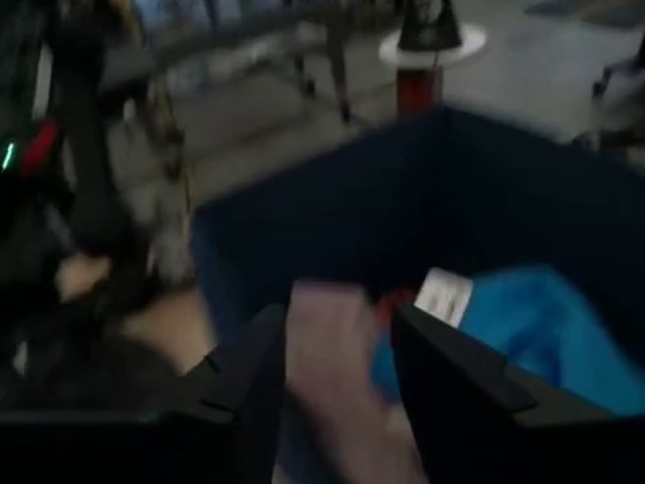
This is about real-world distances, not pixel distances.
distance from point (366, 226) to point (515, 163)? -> 0.134 metres.
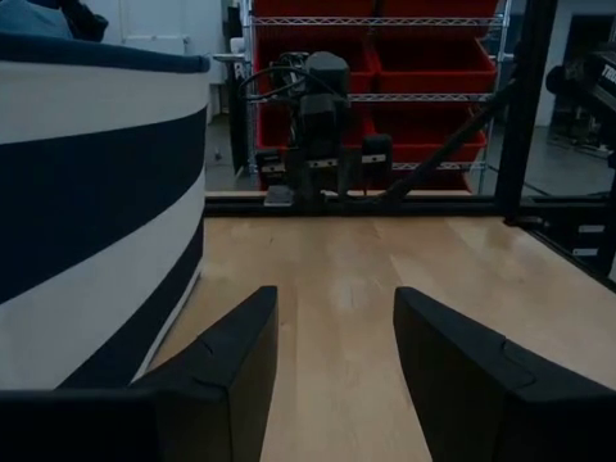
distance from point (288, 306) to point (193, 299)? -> 0.110 metres.
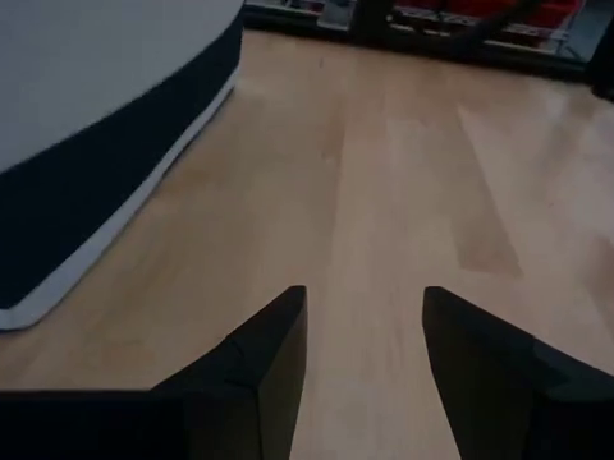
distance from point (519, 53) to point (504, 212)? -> 0.460 metres.
